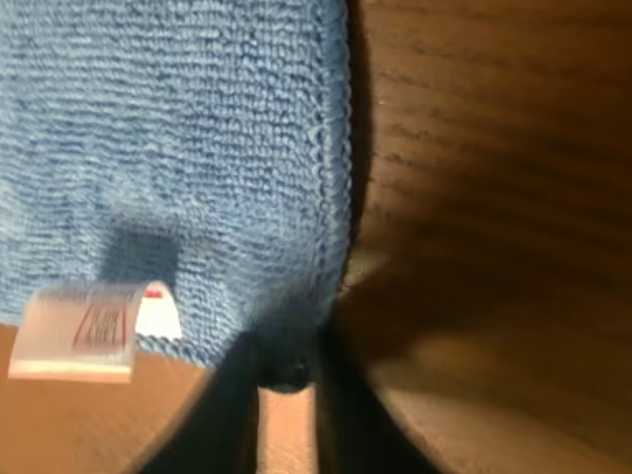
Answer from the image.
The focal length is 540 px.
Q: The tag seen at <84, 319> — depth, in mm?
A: Estimated at 98 millimetres.
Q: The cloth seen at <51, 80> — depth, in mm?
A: Estimated at 97 millimetres.
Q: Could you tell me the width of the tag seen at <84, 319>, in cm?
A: The tag seen at <84, 319>: about 1.7 centimetres.
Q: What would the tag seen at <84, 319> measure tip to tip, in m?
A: 0.030 metres, roughly.
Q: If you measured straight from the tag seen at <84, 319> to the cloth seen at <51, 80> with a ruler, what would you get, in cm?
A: I get 4.4 centimetres.
